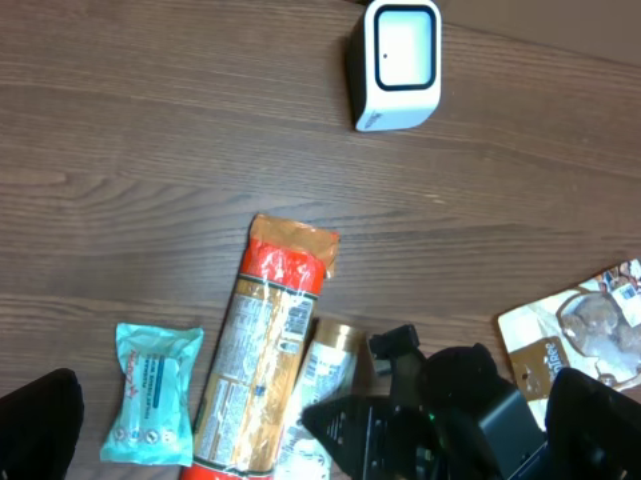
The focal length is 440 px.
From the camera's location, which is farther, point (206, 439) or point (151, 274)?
point (151, 274)

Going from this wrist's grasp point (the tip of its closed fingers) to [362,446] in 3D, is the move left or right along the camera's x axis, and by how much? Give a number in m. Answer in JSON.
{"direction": "right", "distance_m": 0.038}

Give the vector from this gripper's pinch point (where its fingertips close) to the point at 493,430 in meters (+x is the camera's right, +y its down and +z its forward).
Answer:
(0.106, 0.078, 0.162)

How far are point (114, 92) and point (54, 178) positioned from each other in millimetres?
108

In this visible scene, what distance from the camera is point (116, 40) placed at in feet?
1.485

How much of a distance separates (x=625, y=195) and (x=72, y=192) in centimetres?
70.4

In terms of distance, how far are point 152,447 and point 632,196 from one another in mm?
732

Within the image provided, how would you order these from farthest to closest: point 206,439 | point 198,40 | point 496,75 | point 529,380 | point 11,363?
point 496,75, point 529,380, point 198,40, point 11,363, point 206,439

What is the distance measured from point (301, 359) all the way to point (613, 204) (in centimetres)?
48.5

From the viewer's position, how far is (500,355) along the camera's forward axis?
535 mm

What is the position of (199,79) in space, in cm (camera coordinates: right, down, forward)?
(-13.3, -17.7, 47.2)

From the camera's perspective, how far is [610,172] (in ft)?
2.019

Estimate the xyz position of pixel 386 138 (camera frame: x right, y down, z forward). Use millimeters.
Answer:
(79, -123, 526)

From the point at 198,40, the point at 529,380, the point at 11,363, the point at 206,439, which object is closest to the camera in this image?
the point at 206,439

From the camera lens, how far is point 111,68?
1.470 ft

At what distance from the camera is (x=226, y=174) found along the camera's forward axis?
18.47 inches

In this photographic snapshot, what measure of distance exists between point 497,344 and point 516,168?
0.227 m

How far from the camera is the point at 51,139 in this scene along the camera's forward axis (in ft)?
1.392

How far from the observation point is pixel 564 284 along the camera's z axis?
22.55 inches

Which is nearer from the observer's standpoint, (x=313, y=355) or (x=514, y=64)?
(x=313, y=355)

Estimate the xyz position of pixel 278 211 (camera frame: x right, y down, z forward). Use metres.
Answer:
(-0.047, -0.032, 0.480)

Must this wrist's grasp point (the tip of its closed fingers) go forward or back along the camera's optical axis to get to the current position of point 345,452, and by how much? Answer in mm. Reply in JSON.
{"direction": "forward", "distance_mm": 282}

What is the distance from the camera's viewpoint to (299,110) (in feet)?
1.640

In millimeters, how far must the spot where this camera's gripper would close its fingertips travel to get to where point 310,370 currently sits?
369

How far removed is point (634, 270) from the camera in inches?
22.28

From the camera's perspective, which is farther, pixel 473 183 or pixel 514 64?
pixel 514 64

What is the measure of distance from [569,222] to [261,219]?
41.4 cm
